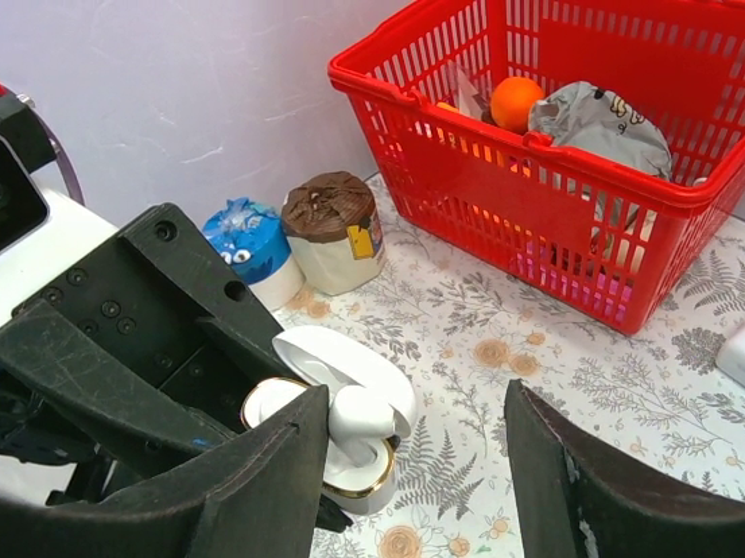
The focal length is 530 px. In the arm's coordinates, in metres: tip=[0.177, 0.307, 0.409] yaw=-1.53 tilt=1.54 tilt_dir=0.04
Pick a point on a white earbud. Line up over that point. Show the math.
White earbud: at (360, 414)
Where the gripper would land: (418, 400)
Gap right in the image: about -0.015 m
Gap up in the image: about -0.005 m
Image right, in the arm's axes = (cos(yaw), sin(yaw)) = (cos(-1.53), sin(-1.53)) = (0.041, -0.999)
Image up, in the arm's axes = (-sin(yaw), cos(yaw)) = (0.999, 0.041)
Move = gap right * image right + gap up * image up = -0.015 * (0.041, -0.999) + (-0.005) * (0.999, 0.041) = (-0.006, 0.015) m
Target = tip + move = (0.177, 0.307) + (-0.006, 0.015) = (0.171, 0.322) m
Length of the move = sqrt((-0.006)^2 + 0.015^2) = 0.016 m
Lined up before the move (within 0.02 m)? 0.016 < 0.02, so yes
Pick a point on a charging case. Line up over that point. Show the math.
Charging case: at (321, 356)
Where the gripper would land: (418, 400)
Gap right in the image: about -0.028 m
Gap up in the image: about 0.015 m
Image right, in the arm's axes = (cos(yaw), sin(yaw)) = (cos(-1.53), sin(-1.53)) = (0.041, -0.999)
Image up, in the arm's axes = (-sin(yaw), cos(yaw)) = (0.999, 0.041)
Move = gap right * image right + gap up * image up = -0.028 * (0.041, -0.999) + 0.015 * (0.999, 0.041) = (0.014, 0.029) m
Target = tip + move = (0.177, 0.307) + (0.014, 0.029) = (0.191, 0.336) m
Length of the move = sqrt(0.014^2 + 0.029^2) = 0.032 m
Lined up before the move (within 0.02 m)? 0.032 >= 0.02, so no
